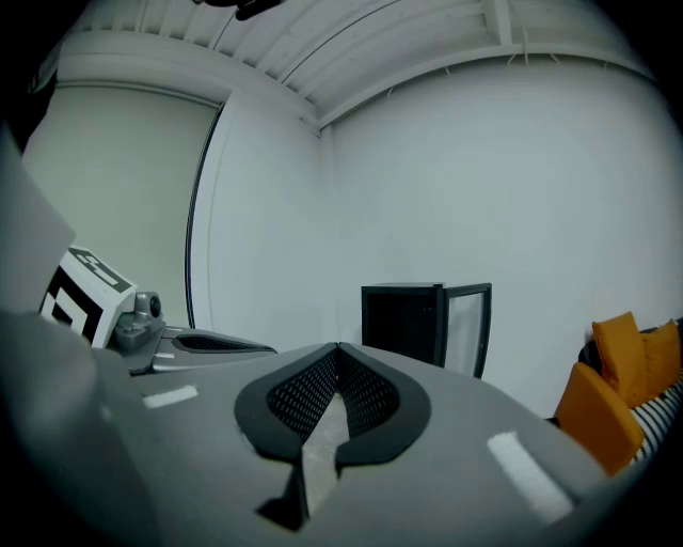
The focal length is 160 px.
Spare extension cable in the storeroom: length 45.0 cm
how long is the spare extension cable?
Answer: The spare extension cable is 45.0 cm long.
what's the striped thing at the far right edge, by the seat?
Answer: a black and white striped cushion or fabric
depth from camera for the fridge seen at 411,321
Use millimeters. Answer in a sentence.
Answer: As far as I can tell, the fridge seen at 411,321 is 842 mm from the camera.
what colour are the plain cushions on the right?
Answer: orange
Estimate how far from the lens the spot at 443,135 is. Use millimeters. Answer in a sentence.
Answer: The spot at 443,135 lies at roughly 832 mm from the camera.
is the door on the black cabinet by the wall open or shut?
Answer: The door is open.
